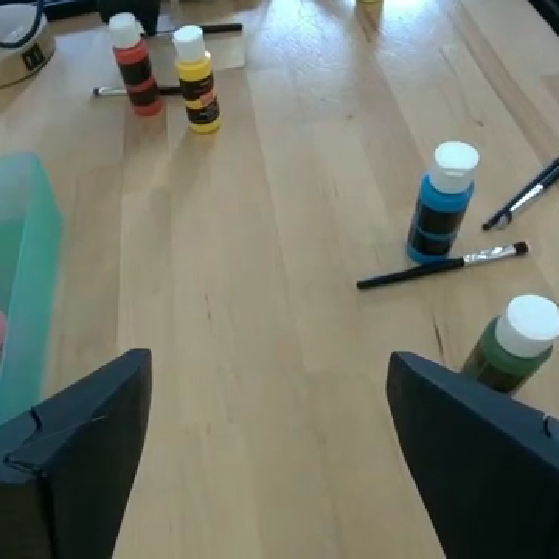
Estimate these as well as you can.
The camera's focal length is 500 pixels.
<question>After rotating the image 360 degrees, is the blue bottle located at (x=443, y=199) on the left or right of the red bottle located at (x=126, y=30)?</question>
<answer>Right.</answer>
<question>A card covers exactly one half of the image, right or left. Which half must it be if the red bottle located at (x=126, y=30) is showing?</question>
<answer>Right.</answer>
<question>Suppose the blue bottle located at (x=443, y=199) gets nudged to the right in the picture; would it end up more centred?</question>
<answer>No.</answer>
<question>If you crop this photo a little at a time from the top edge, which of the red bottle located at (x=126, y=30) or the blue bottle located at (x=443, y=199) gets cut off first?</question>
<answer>The red bottle.</answer>
